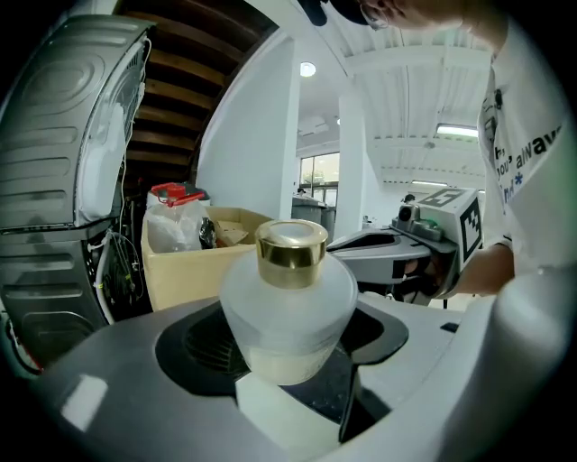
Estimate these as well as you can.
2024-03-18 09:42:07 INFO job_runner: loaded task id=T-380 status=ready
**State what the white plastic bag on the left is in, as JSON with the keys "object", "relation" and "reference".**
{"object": "white plastic bag", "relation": "in", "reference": "open tan box"}

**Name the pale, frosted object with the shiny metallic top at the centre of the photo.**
It is a frosted bottle with a cap.

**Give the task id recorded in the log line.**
T-380

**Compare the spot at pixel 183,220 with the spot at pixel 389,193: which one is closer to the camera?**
the spot at pixel 183,220

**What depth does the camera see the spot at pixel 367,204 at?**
5.58 meters

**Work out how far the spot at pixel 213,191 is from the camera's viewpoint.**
1.36 meters

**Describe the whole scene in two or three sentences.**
A wide-angle view shows a frosted bottle close to the camera, with a person in a white printed shirt on the right beside another device bearing a black-and-white marker. On the left are stacked grey metal appliances and an open box holding a plastic bag and other items. Behind them are white walls, a ceiling with lights and a window.

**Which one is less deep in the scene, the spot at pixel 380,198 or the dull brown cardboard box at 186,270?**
the dull brown cardboard box at 186,270

